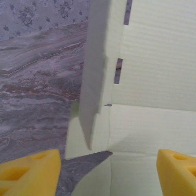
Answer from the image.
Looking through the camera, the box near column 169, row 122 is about 14.9 centimetres away.
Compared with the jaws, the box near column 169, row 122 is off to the right.
